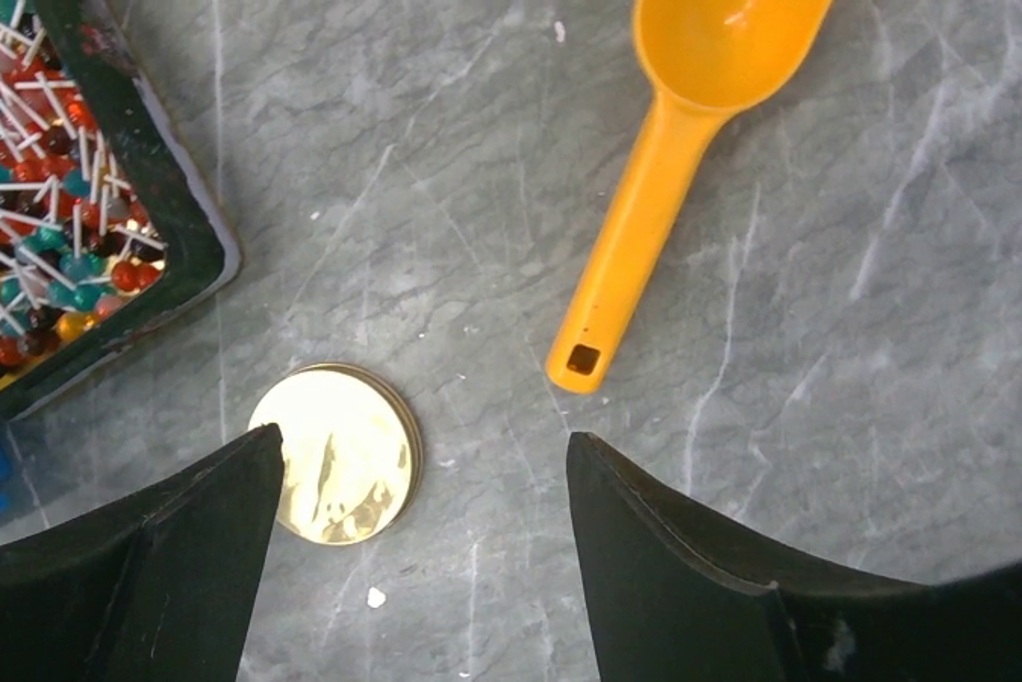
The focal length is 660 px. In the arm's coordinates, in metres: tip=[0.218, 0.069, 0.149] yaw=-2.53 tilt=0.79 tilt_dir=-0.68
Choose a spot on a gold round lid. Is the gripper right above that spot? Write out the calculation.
Gold round lid: at (342, 417)
Where the gripper would land: (522, 367)
Gap right in the picture ≈ -0.078 m
Gap up in the picture ≈ -0.025 m
Picture right, in the arm's axes = (cos(yaw), sin(yaw)) = (cos(-2.53), sin(-2.53)) = (-0.819, -0.574)
Picture up, in the arm's axes = (-sin(yaw), cos(yaw)) = (0.574, -0.819)
Move = gap right × picture right + gap up × picture up = -0.078 × (-0.819, -0.574) + (-0.025) × (0.574, -0.819) = (0.050, 0.065) m
Goal = tip + move = (0.218, 0.069) + (0.050, 0.065) = (0.268, 0.134) m
Length of the move = √(0.050² + 0.065²) = 0.082 m
Lined up (within 0.02 m)? 0.082 ≥ 0.02, so no
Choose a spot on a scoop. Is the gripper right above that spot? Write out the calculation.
Scoop: at (721, 49)
Where the gripper would land: (522, 367)
Gap right in the picture ≈ 0.073 m
Gap up in the picture ≈ 0.118 m
Picture right, in the arm's axes = (cos(yaw), sin(yaw)) = (cos(-2.53), sin(-2.53)) = (-0.819, -0.574)
Picture up, in the arm's axes = (-sin(yaw), cos(yaw)) = (0.574, -0.819)
Move = gap right × picture right + gap up × picture up = 0.073 × (-0.819, -0.574) + 0.118 × (0.574, -0.819) = (0.008, -0.139) m
Goal = tip + move = (0.218, 0.069) + (0.008, -0.139) = (0.226, -0.070) m
Length of the move = √(0.008² + (-0.139)²) = 0.139 m
Lined up (within 0.02 m)? 0.139 ≥ 0.02, so no
